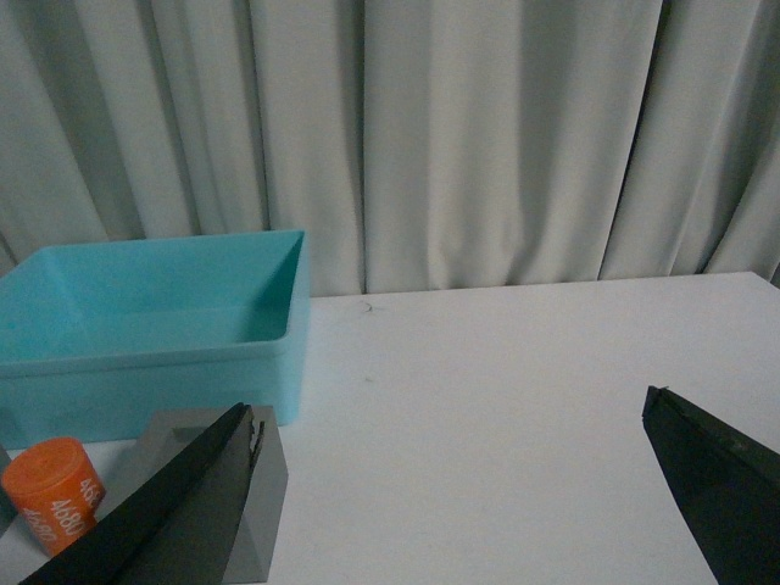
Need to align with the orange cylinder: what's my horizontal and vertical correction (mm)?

left by 228 and down by 192

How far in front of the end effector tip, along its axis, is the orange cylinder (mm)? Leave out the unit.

133

